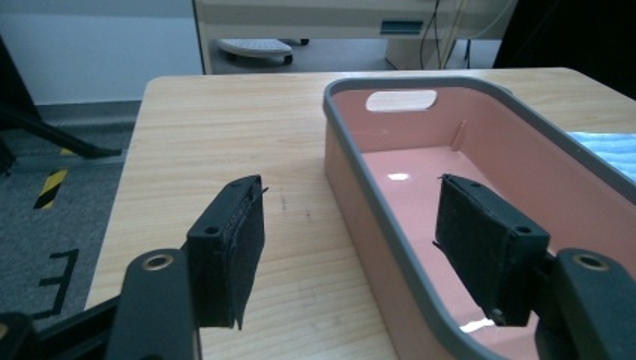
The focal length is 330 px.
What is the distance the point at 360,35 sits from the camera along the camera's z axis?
1.480 m

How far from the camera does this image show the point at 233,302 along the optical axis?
72 millimetres

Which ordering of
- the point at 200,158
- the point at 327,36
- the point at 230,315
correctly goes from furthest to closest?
the point at 327,36 → the point at 200,158 → the point at 230,315

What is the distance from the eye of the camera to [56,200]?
1.016m

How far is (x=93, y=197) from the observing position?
103.5 cm

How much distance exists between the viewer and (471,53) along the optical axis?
2018 mm

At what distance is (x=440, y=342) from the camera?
144 mm

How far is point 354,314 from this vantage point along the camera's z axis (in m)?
0.235

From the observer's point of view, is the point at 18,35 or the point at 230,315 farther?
the point at 18,35

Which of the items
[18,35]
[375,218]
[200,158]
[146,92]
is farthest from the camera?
[18,35]

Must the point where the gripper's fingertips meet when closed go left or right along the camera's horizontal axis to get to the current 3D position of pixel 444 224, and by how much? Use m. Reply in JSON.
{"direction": "right", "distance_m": 0.029}

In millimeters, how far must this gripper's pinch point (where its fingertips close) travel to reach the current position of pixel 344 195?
170

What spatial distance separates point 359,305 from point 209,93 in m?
0.349

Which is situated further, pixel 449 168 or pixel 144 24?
pixel 144 24

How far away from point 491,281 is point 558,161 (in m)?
0.267

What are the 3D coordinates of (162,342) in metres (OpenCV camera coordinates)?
(-0.023, 0.024, 0.047)

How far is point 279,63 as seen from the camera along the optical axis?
1.919 m

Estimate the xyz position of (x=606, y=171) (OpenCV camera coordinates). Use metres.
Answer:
(0.218, -0.006, 0.245)

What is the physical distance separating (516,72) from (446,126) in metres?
0.358

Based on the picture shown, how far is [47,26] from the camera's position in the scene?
110.7 cm

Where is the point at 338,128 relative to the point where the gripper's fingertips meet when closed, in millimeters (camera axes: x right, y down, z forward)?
(6, -49, 145)

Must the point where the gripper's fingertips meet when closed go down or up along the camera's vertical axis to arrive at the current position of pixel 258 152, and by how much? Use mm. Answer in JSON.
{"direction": "up", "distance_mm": 39}

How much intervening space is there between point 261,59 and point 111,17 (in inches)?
35.57

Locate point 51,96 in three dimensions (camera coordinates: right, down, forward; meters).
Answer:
(-1.033, -0.324, 1.251)

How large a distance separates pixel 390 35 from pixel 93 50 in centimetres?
122.2

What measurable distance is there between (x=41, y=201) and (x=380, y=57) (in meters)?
1.898

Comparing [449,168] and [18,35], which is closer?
[449,168]
